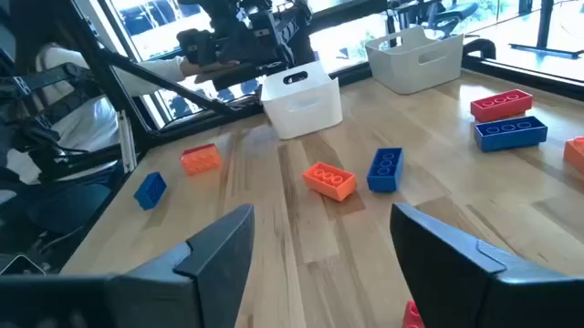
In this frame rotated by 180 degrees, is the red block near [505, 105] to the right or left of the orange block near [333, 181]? left
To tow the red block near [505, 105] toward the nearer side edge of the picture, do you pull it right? yes
